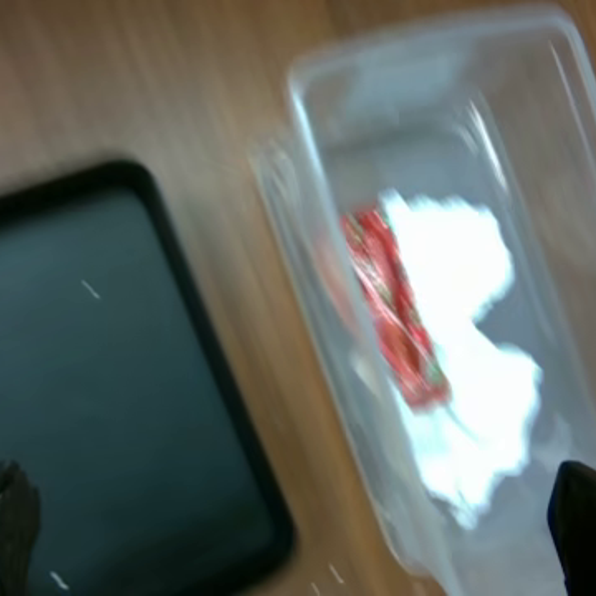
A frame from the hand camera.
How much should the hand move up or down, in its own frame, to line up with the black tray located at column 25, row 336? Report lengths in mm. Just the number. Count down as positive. 96
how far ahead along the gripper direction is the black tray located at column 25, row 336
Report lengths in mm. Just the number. 219
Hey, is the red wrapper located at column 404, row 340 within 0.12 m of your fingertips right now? no
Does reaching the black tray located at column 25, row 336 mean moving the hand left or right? left
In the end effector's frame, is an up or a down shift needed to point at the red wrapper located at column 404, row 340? down
